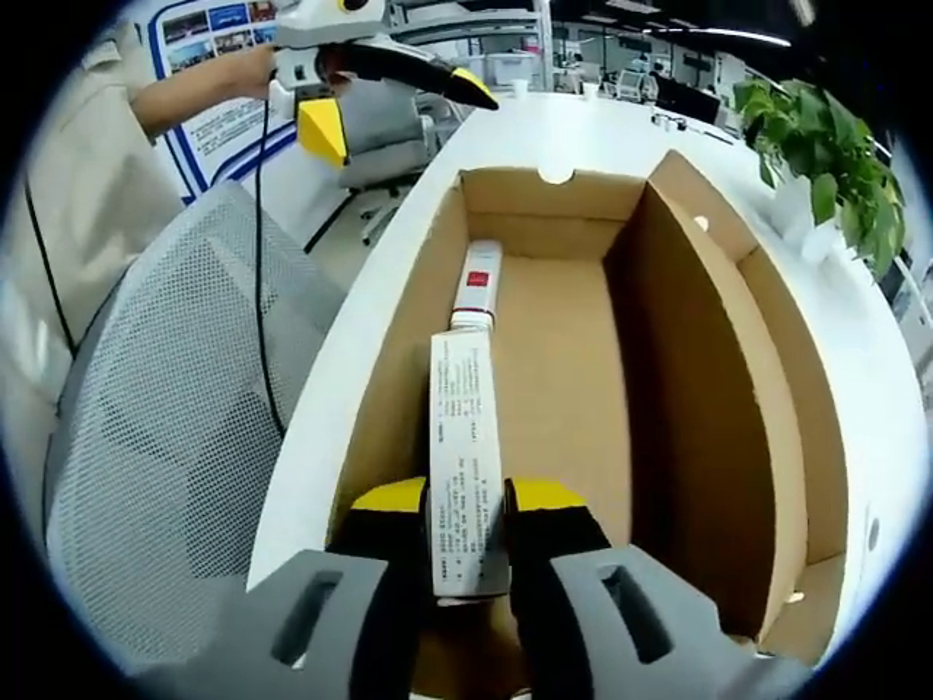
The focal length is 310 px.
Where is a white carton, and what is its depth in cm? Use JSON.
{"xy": [468, 547], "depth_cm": 8.8}
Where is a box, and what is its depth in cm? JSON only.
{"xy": [662, 387], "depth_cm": 16.1}
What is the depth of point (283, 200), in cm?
140.3
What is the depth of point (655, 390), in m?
0.168
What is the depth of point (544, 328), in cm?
22.0
